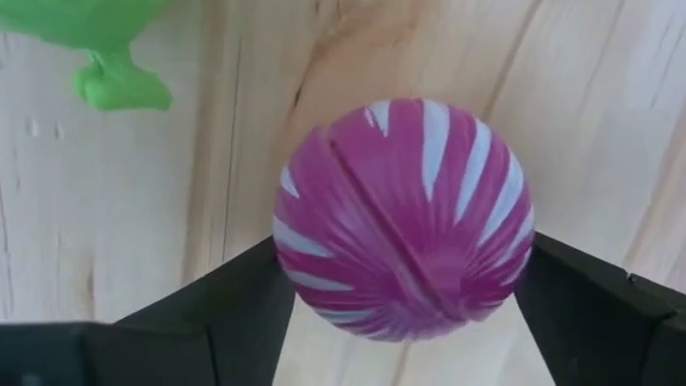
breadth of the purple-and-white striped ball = 2 inches
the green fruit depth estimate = 2 inches
